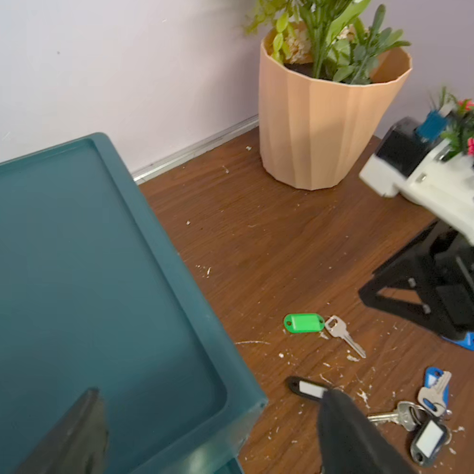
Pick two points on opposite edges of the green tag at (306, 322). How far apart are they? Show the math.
Actual span ≈ 4.8 cm
Endpoints: (283, 323), (323, 322)
Apparent span = sqrt((323 - 283)^2 + (323 - 322)^2) = 40 px
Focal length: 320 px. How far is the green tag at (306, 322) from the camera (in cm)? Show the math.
Distance from the camera = focal length * actual span / apparent span = 320 * 4.8 / 40 = 38.4 cm
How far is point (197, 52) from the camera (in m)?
0.47
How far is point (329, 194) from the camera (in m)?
0.52
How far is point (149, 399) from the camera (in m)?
0.13
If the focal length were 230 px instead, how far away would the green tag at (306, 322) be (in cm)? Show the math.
Distance from the camera = focal length * actual span / apparent span = 230 * 4.8 / 40 = 27.6 cm
